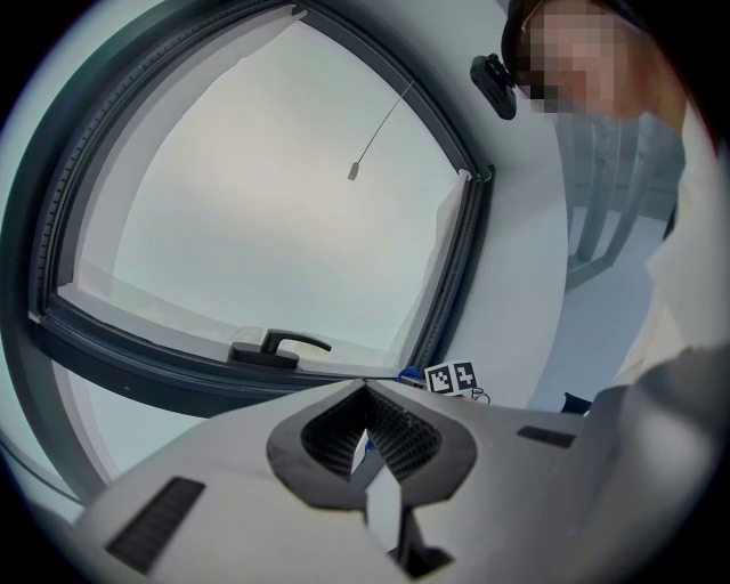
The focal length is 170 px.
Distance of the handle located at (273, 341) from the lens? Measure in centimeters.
25.9

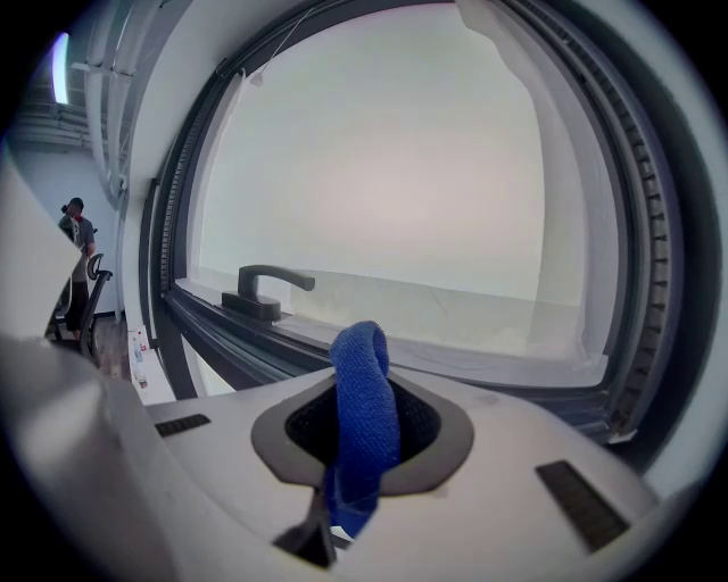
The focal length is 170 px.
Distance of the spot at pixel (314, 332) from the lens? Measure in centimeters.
16.5

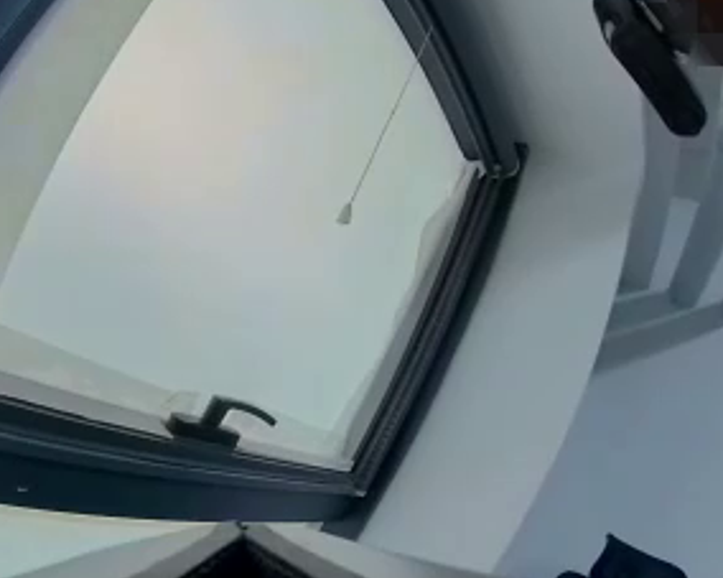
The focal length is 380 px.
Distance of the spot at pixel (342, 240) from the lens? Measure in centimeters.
61.5

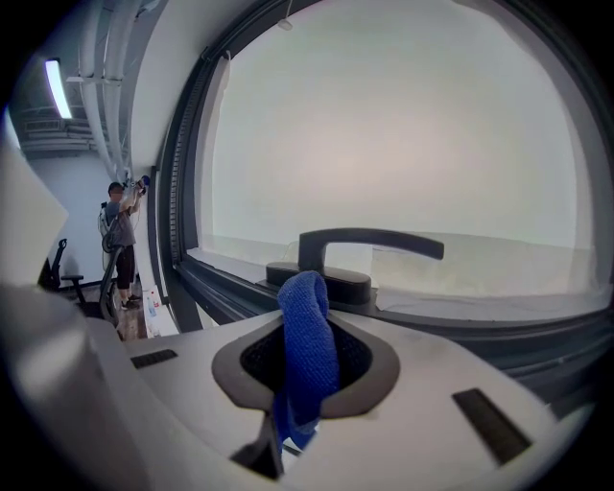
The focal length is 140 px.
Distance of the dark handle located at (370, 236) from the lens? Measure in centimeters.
10.8

